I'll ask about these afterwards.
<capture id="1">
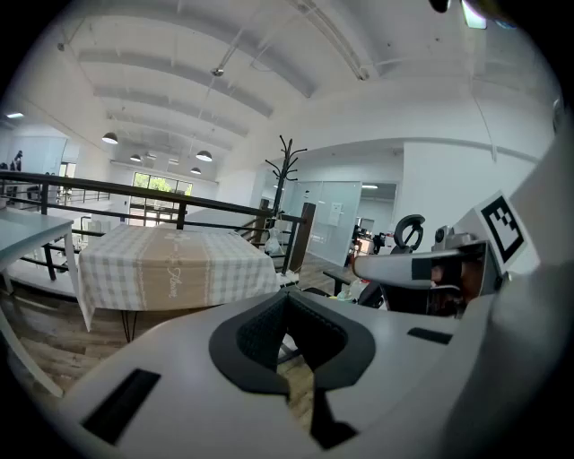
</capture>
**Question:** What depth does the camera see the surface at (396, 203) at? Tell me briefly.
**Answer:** I'd say 99.2 inches.

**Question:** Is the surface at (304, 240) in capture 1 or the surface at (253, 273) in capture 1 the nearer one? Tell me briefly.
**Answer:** Going with the surface at (253, 273) in capture 1.

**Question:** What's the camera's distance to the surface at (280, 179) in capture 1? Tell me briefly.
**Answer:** Looks like 44.8 inches.

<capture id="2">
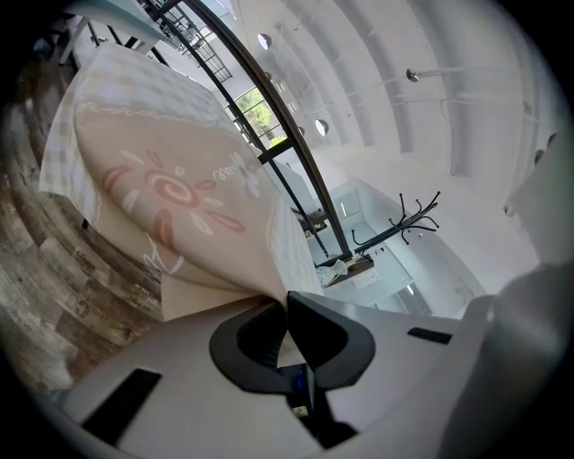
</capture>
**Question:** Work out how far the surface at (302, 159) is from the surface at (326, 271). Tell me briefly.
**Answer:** Straight line: 26.1 inches.

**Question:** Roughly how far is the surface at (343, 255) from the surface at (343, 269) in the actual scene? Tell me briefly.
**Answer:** It comes to 4.3 inches.

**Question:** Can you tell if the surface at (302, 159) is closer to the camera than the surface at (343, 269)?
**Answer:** Yes.

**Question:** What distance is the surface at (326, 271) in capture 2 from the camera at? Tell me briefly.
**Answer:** Estimated at 32.4 inches.

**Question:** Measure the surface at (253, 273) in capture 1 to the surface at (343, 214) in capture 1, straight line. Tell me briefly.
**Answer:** 129.1 inches or so.

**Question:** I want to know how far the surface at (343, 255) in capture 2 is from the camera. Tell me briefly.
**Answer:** Its depth is about 34.5 inches.

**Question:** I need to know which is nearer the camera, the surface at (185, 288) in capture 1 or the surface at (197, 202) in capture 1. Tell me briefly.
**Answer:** It's the surface at (185, 288) in capture 1.

